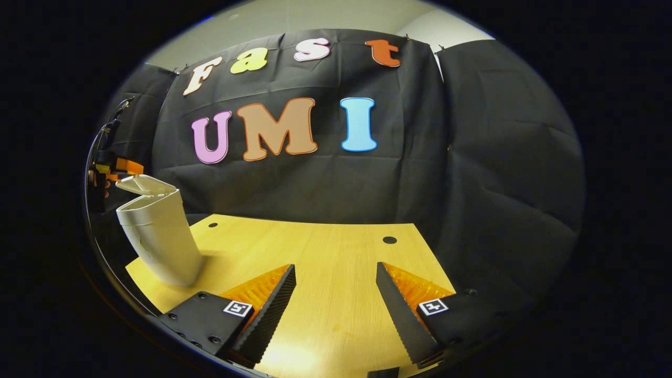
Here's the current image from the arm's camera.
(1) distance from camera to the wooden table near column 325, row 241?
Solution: 24.0 inches
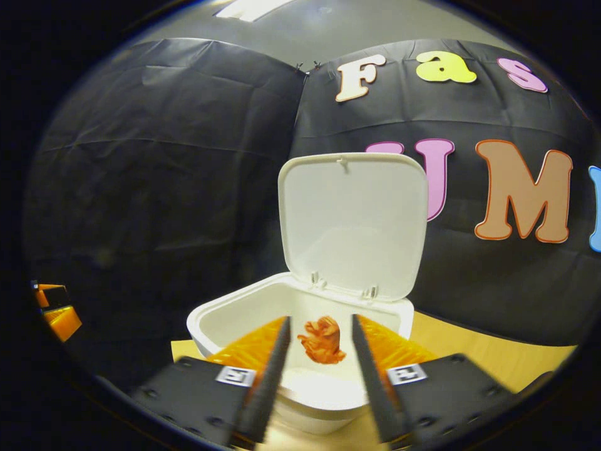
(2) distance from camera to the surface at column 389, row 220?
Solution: 8.5 inches
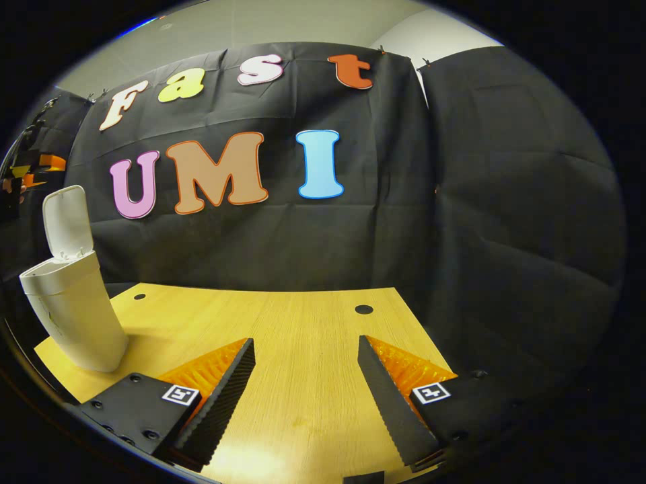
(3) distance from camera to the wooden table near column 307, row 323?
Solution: 21.8 inches
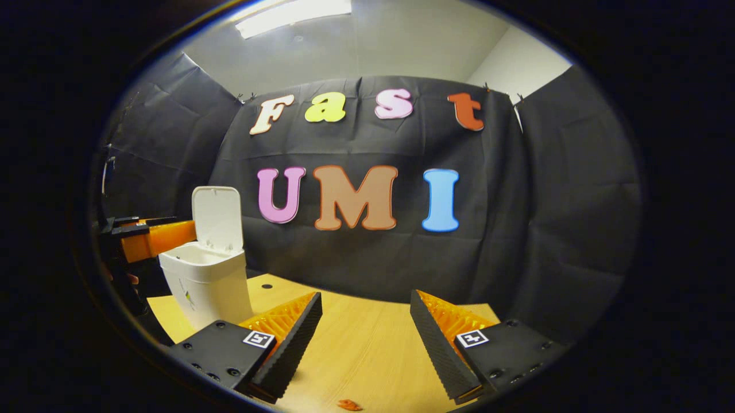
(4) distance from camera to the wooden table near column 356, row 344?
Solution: 16.8 inches
